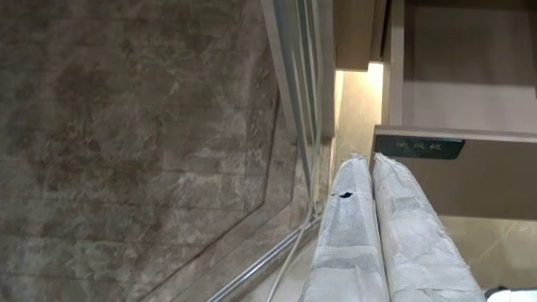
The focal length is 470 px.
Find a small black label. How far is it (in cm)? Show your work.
Location: (394, 145)
Edge pixels: (374, 145), (461, 150)
Span in the image = √((461 − 374)² + (150 − 145)²) = 87 px
Real span ≈ 9.1 cm
Depth = focal length × real span / span in the image = 470 × 9.1 / 87 = 49.2 cm
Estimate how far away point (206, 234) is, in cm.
79.5
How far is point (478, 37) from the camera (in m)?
0.702
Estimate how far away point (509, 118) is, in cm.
67.2
